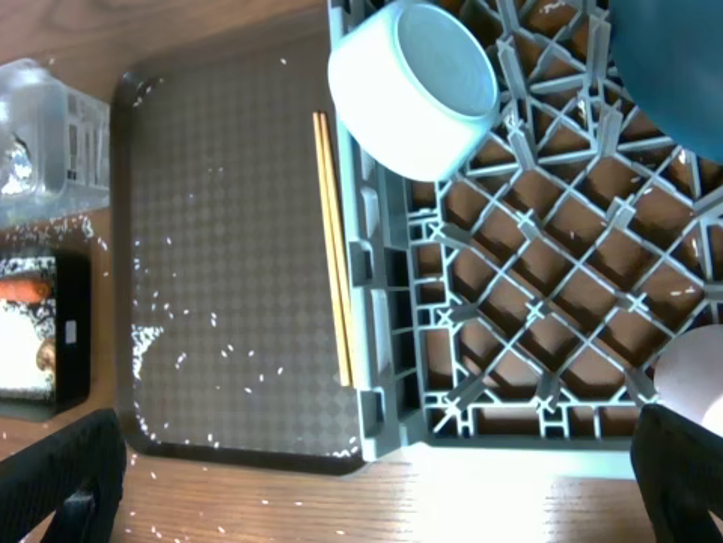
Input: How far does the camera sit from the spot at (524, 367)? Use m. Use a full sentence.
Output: The camera sees the spot at (524, 367) at a depth of 0.35 meters.
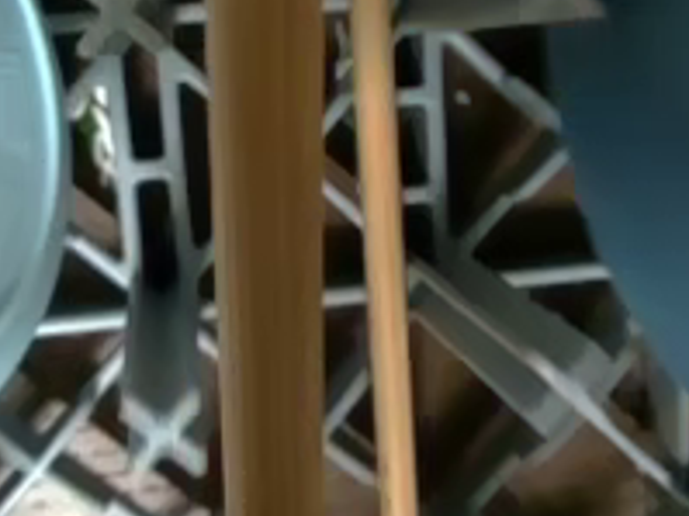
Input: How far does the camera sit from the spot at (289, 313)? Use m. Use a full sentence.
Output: The camera sees the spot at (289, 313) at a depth of 0.08 meters.
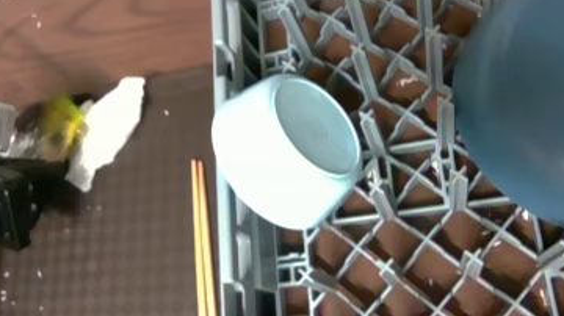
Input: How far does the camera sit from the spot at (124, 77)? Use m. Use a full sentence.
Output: The camera sees the spot at (124, 77) at a depth of 0.56 meters.
